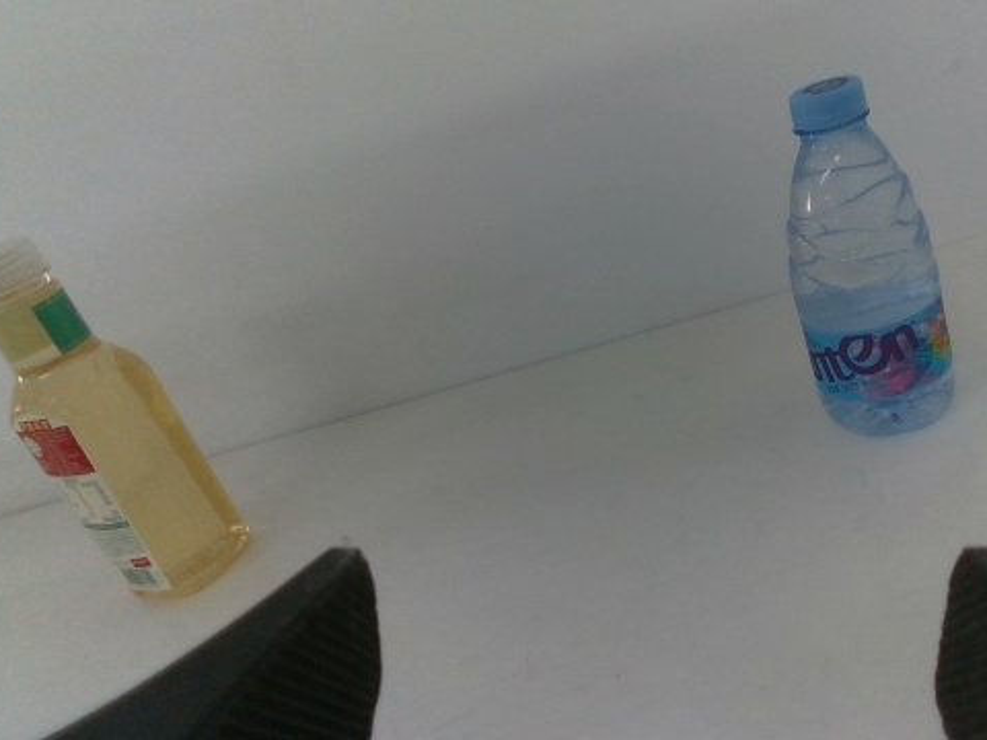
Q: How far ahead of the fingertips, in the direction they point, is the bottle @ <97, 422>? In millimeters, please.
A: about 335 millimeters
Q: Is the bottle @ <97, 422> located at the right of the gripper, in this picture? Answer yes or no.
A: no
